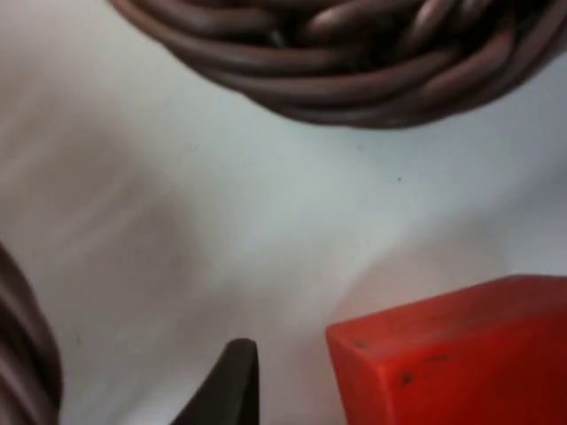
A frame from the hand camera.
What's the depth of the spot at x=202, y=177 in this frame (m)?
Answer:
0.128 m
I'd like to know how much farther the spot at x=35, y=210 is than the spot at x=357, y=348 from where the camera is. In m, please.
Answer:
0.027 m
Which one is farther, camera-wise: the red cube at x=462, y=355 or the spot at x=35, y=273?
Answer:
the spot at x=35, y=273
Which is the far one, the spot at x=230, y=95 or the spot at x=240, y=394?
Answer:
the spot at x=230, y=95
